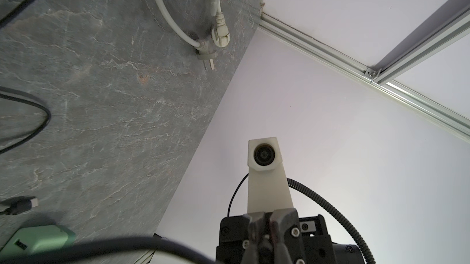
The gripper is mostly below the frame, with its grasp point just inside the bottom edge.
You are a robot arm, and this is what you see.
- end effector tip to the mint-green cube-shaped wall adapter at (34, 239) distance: 0.24 metres
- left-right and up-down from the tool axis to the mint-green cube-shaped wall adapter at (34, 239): left by 0.22 metres, down by 0.07 metres
